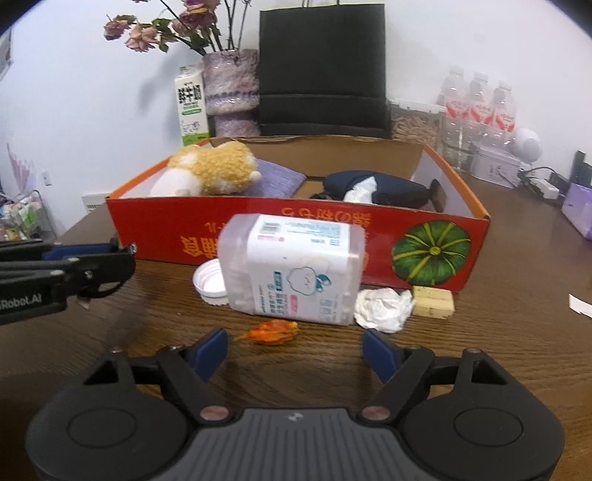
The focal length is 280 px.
the spot at pixel (411, 279)–the spot at pixel (450, 83) distance (cm) ... 52
the spot at pixel (161, 219) camera range (cm) ... 21
distance camera to the spot at pixel (343, 308) (cm) ... 17
the spot at pixel (383, 150) distance to camera (cm) ... 35
